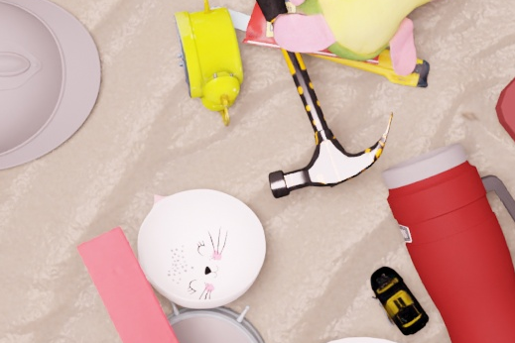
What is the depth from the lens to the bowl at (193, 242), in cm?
83.1
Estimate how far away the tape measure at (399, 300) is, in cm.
81.9
